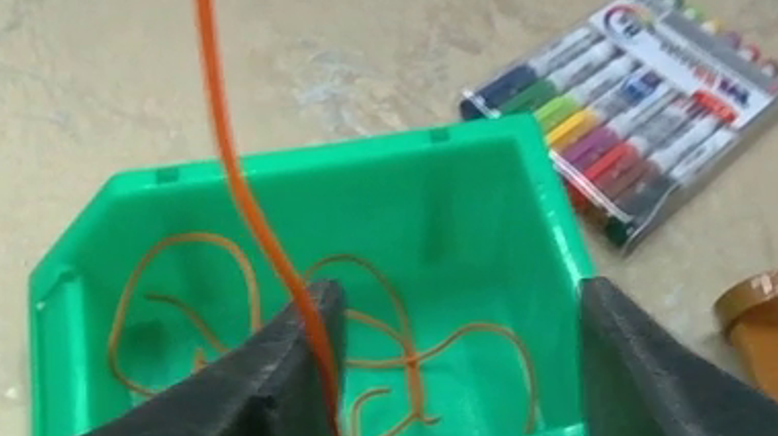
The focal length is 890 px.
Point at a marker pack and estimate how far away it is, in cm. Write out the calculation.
Position in the image: (654, 91)
Endpoints: (569, 33), (710, 180)
Size in the image = √((710 - 569)² + (180 - 33)²) = 204 px
True size ≈ 10.0 cm
Depth = focal length × true size / size in the image = 890 × 10.0 / 204 = 43.6 cm
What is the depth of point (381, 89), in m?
0.419
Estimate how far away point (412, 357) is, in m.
0.334
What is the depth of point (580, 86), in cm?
41.5
